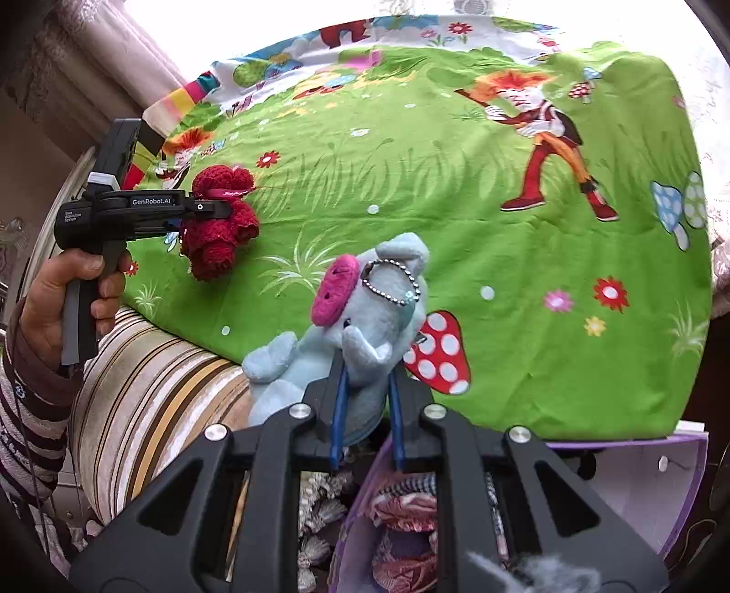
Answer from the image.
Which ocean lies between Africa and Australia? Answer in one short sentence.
The Indian Ocean lies between Africa and Australia.
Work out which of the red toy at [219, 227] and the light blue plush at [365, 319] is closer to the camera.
the light blue plush
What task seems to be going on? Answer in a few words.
Picking up soft toys with grippers.
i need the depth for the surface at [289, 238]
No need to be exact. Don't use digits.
two hundred fifty-eight millimetres
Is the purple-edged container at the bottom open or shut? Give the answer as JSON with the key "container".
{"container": "open"}
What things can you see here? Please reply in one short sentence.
I can see a light blue plush toy, a fuzzy red item, two grippers, a green cartoon-print cloth, a striped cushioned surface and an open purple-edged container.
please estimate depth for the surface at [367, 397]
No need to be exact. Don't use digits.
one hundred five millimetres
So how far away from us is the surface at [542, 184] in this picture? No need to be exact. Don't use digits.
two hundred two millimetres
